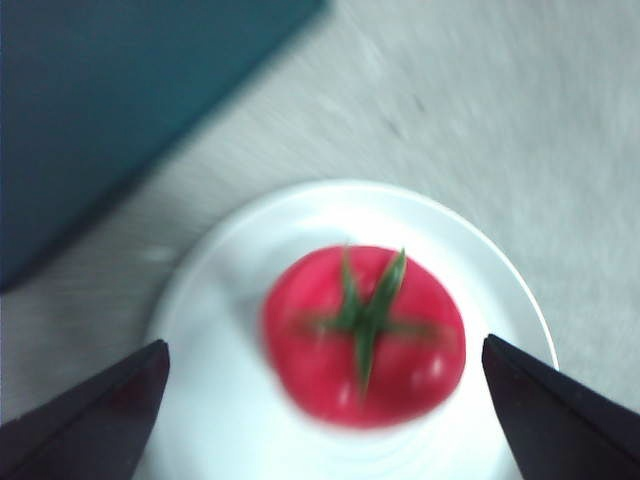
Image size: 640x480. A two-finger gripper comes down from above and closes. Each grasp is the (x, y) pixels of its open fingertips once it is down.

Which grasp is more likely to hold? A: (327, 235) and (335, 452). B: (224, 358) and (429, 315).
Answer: A

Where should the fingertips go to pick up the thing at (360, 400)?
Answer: [[321, 236], [399, 442]]

